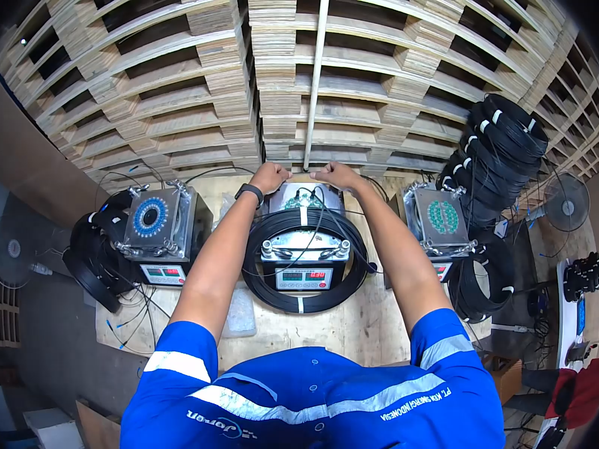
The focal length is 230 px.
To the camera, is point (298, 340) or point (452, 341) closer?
point (452, 341)

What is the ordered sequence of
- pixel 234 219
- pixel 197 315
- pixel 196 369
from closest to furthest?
pixel 196 369, pixel 197 315, pixel 234 219

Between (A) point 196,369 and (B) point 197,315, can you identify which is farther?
(B) point 197,315

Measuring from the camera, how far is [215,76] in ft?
1.898

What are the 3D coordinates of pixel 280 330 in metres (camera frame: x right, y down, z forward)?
(-0.063, 0.348, 0.704)

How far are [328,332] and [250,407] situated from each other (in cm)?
55.7

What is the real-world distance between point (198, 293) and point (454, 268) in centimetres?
78.7

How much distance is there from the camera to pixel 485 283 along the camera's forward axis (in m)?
0.768

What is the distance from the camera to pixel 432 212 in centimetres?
57.0

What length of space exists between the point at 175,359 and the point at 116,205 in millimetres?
848

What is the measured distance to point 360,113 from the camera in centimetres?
79.0

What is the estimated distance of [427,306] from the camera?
10.91 inches

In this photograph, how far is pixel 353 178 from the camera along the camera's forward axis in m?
0.509

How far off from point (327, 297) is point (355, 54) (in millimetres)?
762

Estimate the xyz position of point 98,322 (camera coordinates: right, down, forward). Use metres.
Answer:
(-0.894, 0.426, 0.659)

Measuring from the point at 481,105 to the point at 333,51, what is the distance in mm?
529

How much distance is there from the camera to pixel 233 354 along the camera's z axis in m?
0.662

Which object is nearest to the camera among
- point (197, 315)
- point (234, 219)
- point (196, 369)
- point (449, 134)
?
point (196, 369)

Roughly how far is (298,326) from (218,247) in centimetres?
48.8

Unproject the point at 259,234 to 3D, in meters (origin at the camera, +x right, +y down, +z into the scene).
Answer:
(-0.089, 0.021, 0.510)

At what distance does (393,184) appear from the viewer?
923mm

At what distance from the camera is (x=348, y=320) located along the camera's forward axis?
2.371 feet

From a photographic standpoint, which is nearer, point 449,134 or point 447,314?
point 447,314
